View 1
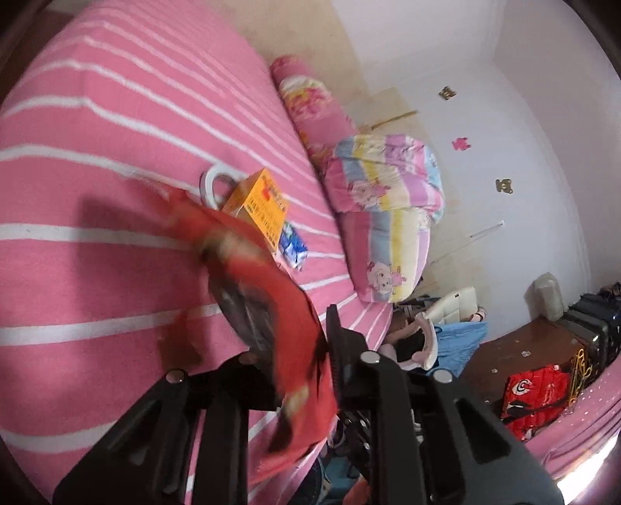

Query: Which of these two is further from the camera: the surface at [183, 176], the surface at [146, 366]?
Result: The surface at [183, 176]
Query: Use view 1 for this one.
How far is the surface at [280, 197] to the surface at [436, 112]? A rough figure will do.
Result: About 2189 mm
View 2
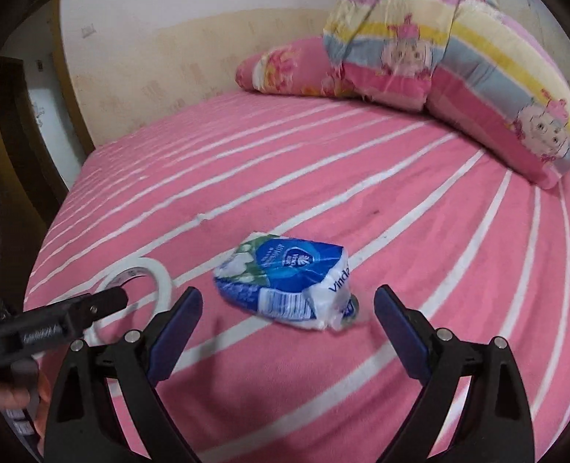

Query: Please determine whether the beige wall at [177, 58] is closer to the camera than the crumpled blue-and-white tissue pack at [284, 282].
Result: No
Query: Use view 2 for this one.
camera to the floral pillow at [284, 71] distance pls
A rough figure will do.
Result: About 577 mm
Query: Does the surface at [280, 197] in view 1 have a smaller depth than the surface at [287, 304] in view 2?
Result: No
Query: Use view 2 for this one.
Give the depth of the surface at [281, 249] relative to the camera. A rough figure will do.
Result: About 145 mm
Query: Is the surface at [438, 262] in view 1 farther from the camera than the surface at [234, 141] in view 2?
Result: Yes
